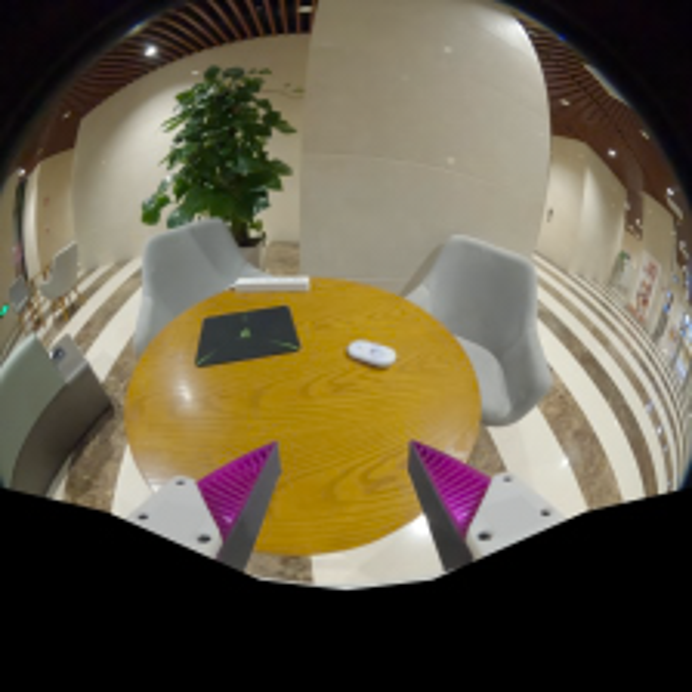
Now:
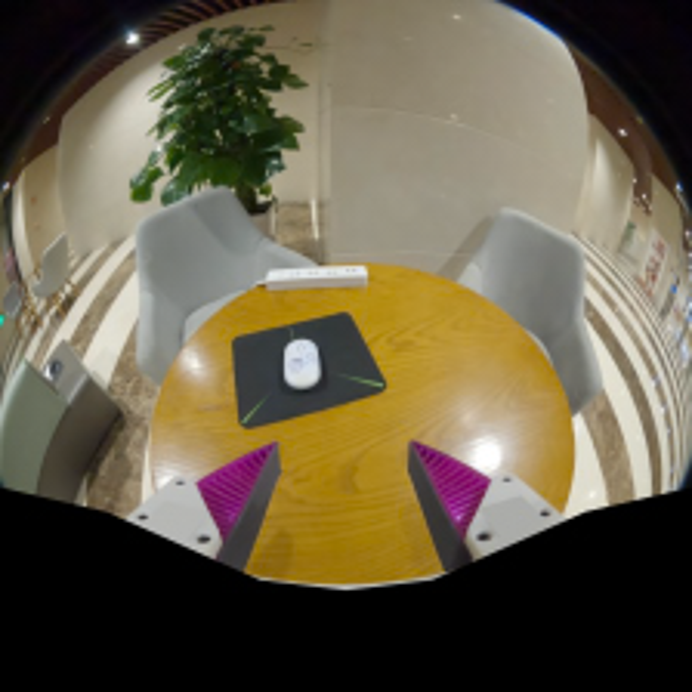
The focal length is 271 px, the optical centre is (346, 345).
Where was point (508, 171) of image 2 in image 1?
[459, 201]
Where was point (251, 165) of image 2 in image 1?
[243, 201]
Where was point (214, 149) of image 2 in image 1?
[214, 185]
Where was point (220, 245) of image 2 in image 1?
[211, 267]
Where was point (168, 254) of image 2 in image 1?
[168, 269]
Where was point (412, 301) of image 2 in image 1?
[341, 301]
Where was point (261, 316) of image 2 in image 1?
[226, 307]
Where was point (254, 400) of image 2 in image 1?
[208, 351]
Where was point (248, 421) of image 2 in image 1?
[201, 363]
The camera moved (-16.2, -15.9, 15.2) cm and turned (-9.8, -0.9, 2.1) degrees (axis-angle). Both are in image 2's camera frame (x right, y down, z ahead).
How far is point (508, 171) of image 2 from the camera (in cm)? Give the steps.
Match in image 1: (459, 201)
Lens distortion: too large to triangulate
Estimated depth: about 83.8 cm
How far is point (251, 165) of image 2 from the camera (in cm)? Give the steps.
Match in image 1: (243, 201)
Lens distortion: too large to triangulate
Estimated depth: about 108.2 cm
